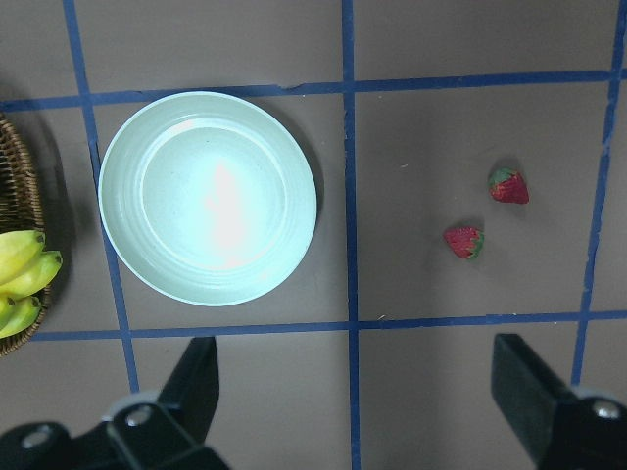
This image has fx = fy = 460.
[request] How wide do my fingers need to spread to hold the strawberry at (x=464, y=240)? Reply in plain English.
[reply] It measures about 1.2 in.
